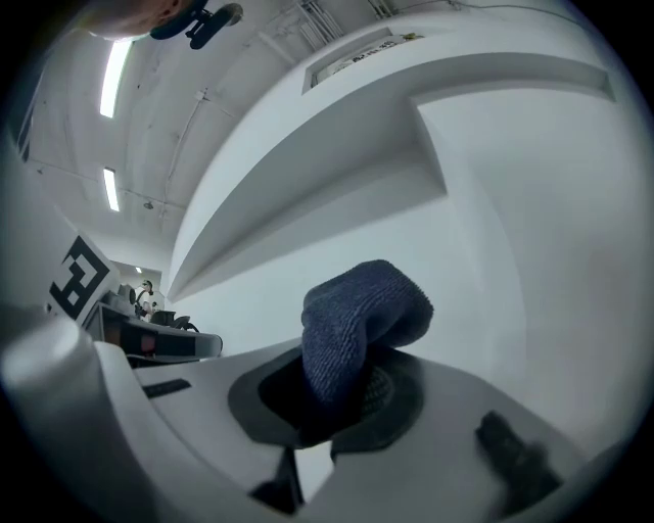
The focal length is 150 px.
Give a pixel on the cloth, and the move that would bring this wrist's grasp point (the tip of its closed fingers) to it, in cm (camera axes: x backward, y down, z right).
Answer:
(361, 317), offset (4.4, -3.0, 2.0)

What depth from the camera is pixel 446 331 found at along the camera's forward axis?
0.194 m

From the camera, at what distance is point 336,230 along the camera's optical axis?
35.1 cm

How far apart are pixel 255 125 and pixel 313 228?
0.557 m

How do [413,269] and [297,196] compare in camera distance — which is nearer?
[413,269]

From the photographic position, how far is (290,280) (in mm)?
404

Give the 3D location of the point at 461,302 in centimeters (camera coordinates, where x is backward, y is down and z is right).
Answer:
(-19.1, 6.3, 20.2)

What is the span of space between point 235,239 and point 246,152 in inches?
14.49

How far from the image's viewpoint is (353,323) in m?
0.062

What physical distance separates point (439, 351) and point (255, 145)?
0.639 meters

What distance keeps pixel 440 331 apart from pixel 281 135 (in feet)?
1.552

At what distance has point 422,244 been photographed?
0.796ft

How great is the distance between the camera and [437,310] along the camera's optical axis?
209 mm

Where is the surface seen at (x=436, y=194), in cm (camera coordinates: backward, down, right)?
(-23.9, -12.5, 19.9)

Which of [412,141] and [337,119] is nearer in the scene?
[337,119]

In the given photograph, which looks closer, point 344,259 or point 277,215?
point 344,259

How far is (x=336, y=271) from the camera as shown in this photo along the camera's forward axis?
1.078 feet

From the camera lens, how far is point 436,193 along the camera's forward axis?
24.0 centimetres
